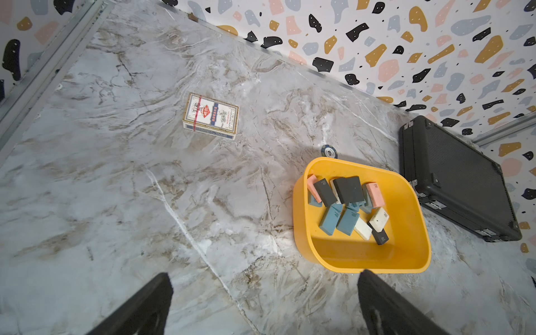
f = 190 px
Compared with the jaws, is the printed card pack at (211, 116) on the left or the right? left
How far ahead of the fingertips is the printed card pack at (211, 116), measured along the gripper's pointing direction in meters? Round it. about 0.27 m
